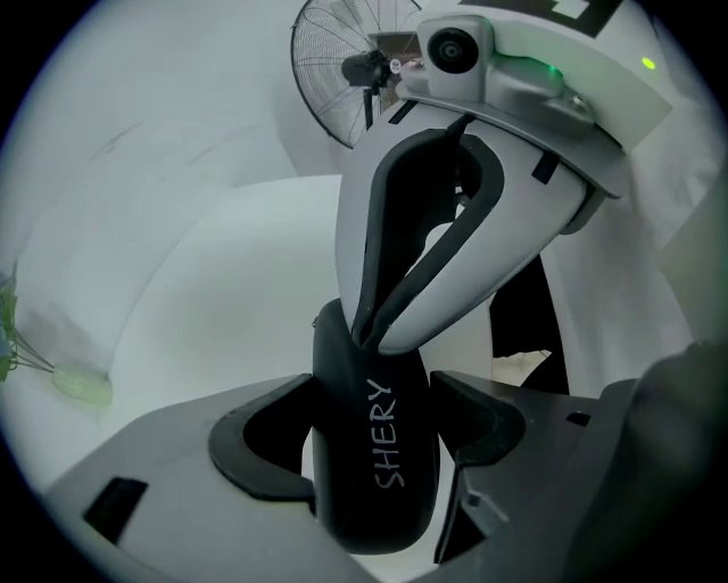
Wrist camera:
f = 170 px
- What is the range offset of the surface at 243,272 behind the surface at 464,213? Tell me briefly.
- About 133 mm.
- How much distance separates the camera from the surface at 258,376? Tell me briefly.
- Depth: 132 mm.
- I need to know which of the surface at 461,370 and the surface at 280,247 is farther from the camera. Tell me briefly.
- It's the surface at 280,247.
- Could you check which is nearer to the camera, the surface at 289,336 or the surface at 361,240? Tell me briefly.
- The surface at 361,240 is in front.
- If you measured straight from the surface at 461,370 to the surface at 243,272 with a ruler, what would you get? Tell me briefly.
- roughly 265 mm
